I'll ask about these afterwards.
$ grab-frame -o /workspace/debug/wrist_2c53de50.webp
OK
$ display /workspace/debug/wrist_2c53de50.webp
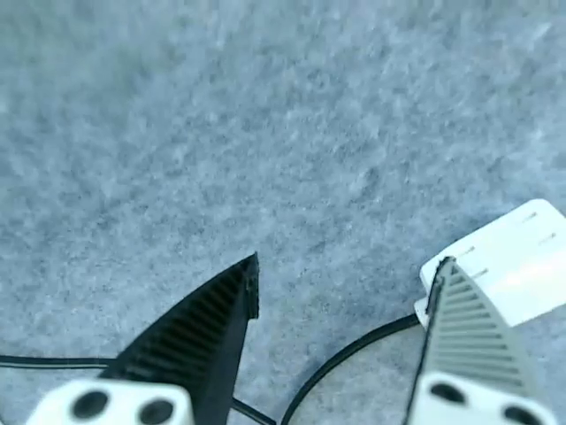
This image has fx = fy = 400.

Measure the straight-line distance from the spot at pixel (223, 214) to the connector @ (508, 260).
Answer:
Roughly 3.7 inches.
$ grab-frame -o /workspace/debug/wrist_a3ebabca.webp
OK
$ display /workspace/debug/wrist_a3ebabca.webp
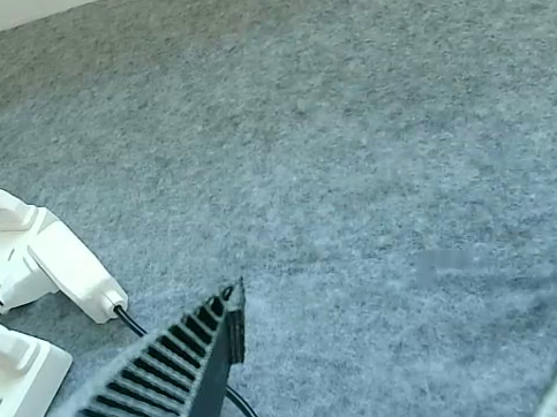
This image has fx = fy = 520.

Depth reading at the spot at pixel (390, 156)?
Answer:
Roughly 10.0 inches.
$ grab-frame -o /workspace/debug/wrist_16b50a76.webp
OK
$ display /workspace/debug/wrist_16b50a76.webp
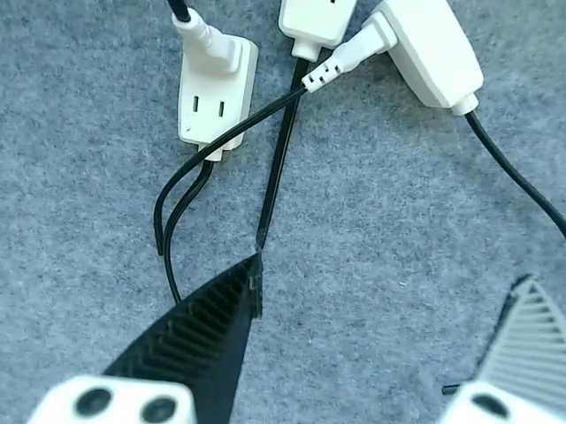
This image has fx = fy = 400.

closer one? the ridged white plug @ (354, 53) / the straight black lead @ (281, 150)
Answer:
The ridged white plug.
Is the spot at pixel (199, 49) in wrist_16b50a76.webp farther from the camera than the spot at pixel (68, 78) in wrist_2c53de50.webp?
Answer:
Yes.
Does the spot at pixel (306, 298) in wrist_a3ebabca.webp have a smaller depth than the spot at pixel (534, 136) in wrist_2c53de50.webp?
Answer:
No.
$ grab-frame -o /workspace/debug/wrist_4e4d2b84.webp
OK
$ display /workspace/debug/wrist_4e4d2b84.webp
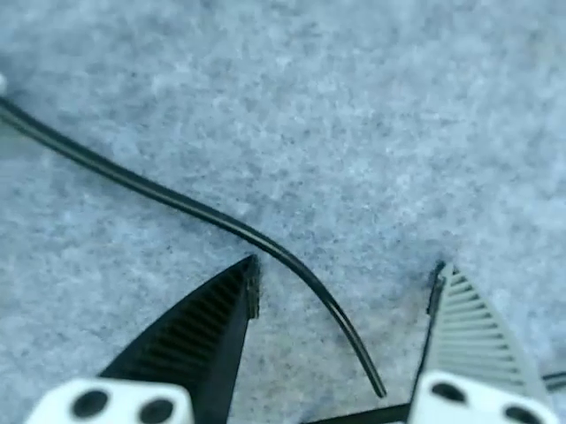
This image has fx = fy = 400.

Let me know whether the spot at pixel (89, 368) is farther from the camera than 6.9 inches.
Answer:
No.
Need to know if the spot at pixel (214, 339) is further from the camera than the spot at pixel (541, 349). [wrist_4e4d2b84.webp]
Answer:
No.
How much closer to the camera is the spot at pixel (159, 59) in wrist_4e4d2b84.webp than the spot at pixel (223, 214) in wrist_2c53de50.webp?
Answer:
2.2 inches.
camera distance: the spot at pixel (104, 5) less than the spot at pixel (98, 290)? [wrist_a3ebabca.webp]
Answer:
No.
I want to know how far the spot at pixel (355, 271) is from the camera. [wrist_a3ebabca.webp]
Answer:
Roughly 8.7 inches.
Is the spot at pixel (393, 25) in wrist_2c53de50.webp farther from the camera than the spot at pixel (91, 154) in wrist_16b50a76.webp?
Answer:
No.
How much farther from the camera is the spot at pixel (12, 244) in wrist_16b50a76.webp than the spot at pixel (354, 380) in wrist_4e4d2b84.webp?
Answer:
3.6 inches.
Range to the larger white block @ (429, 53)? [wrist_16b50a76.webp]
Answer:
Roughly 5.7 inches.
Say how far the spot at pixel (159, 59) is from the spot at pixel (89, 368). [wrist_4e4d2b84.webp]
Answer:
Roughly 3.9 inches.
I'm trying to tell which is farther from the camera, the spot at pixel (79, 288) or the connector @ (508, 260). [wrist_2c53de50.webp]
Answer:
The spot at pixel (79, 288).
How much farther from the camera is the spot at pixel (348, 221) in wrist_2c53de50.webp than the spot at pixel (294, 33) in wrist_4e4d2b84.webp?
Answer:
2.3 inches.
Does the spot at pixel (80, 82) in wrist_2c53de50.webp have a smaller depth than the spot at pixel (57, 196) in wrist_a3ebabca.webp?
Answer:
Yes.
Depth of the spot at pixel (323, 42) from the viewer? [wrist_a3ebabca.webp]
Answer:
Roughly 12.7 inches.
